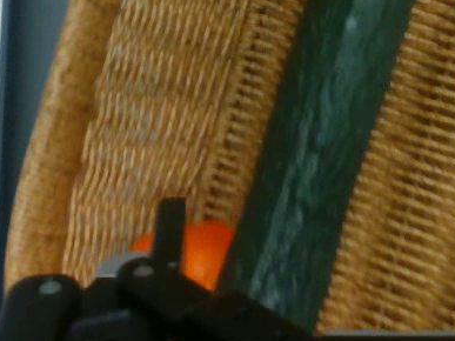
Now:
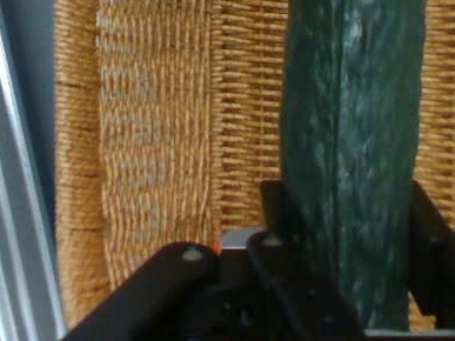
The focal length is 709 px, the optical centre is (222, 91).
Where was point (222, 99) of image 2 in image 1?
[245, 68]
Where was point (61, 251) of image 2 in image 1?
[23, 184]
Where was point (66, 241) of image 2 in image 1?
[32, 175]
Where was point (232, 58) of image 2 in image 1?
[268, 26]
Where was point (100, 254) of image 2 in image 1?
[65, 201]
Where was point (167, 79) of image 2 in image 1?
[191, 30]
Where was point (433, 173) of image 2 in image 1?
out of view
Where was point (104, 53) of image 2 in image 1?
out of view
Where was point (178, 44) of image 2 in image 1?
out of view
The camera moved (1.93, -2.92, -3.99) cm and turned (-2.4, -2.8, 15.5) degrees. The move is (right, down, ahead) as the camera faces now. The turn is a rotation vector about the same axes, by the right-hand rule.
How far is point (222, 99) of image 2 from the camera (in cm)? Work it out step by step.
Match in image 1: (245, 68)
Lens distortion: small
Without the rotation = (245, 68) rotated by (2.4, 2.8, -15.5) degrees = (268, 28)
Shift in y = 28 - 99 = -71 px
Pixels from centre = 28 - 91 = -63 px
Depth = (focal length * move down - pixels from centre * move ahead) / shift = (709 * (-2.92) - (-63) * (-3.99)) / (-71) = (-2070.28 - 251.37) / (-71) = -2321.65 / (-71) = 32.7 cm
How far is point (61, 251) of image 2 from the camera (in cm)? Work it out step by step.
Match in image 1: (23, 184)
Lens distortion: small
Without the rotation = (23, 184) rotated by (2.4, 2.8, -15.5) degrees = (88, 198)
Shift in y = 198 - 251 = -53 px
Pixels from centre = 198 - 91 = 107 px
Depth = (focal length * move down - pixels from centre * move ahead) / shift = (709 * (-2.92) - 107 * (-3.99)) / (-53) = (-2070.28 - (-426.93)) / (-53) = -1643.35 / (-53) = 31.0 cm
